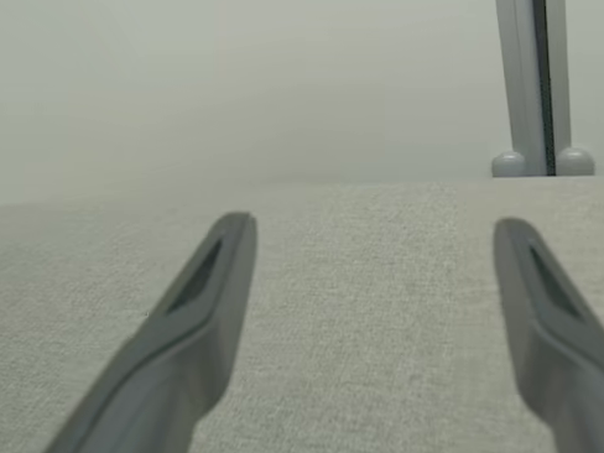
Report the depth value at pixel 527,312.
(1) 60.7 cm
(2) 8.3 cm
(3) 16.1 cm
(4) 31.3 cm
2
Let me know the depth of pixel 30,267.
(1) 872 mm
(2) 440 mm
2
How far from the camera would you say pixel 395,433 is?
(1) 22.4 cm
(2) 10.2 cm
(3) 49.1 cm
1
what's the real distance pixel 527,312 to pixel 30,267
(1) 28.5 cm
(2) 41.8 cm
2
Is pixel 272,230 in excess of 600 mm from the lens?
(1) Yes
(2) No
2
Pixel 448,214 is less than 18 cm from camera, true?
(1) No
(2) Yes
1
